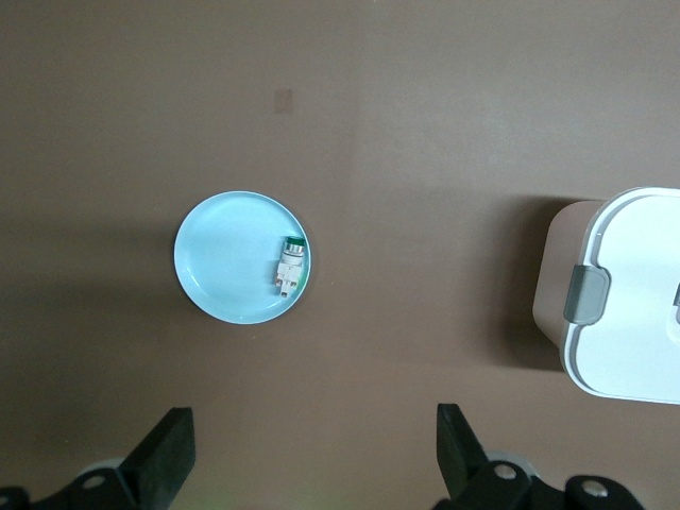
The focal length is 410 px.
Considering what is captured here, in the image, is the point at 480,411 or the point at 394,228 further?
the point at 480,411

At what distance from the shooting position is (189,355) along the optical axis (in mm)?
604

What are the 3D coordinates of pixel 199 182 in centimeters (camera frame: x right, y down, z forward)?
(-19.5, -10.4, 55.4)

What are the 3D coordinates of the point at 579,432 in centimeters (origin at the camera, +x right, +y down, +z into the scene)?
(37.2, 27.4, 64.3)

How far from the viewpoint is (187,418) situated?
0.475ft

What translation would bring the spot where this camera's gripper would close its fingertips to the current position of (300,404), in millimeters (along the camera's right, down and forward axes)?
(-56, 158, 459)

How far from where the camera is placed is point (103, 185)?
0.552 meters

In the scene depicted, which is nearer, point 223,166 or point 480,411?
point 223,166

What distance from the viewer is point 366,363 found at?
61.2 centimetres

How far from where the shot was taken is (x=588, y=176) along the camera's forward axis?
564 millimetres

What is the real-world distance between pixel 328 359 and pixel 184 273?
24.0 cm

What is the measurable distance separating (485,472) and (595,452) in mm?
702

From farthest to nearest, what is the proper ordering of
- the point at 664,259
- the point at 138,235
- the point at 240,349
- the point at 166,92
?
the point at 240,349 > the point at 138,235 > the point at 166,92 > the point at 664,259

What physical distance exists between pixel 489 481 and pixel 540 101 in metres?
0.562

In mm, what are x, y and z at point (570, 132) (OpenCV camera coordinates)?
(306, -172, 551)

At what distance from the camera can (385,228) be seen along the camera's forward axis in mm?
572

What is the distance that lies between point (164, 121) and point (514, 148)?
1.536 feet

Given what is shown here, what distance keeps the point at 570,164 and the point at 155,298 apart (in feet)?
1.994

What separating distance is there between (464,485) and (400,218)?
47.4 centimetres

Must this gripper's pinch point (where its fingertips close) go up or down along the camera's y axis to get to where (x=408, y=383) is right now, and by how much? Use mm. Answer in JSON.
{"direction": "down", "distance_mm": 124}

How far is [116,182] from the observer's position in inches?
21.72

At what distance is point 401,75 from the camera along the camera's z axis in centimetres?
53.2

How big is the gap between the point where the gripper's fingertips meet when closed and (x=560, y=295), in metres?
0.419

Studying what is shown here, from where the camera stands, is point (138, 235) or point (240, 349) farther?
point (240, 349)

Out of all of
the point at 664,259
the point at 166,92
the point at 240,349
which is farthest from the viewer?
the point at 240,349

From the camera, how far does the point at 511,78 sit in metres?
0.536

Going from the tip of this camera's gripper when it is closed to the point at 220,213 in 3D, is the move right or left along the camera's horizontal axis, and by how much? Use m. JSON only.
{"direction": "left", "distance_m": 0.157}
